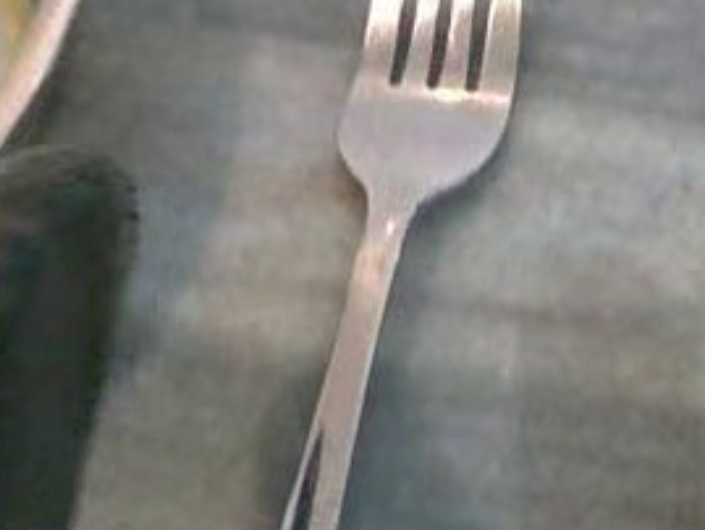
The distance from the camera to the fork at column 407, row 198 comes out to 140 mm.
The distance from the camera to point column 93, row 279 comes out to 94 mm.
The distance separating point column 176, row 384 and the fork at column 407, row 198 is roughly 38 mm.
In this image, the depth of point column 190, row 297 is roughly 137 mm.
